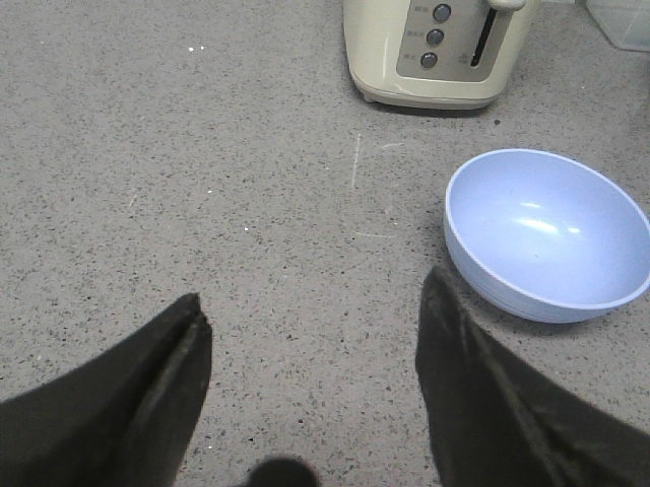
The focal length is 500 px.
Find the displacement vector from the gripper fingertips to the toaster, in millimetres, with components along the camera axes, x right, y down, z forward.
(78, -175, 304)
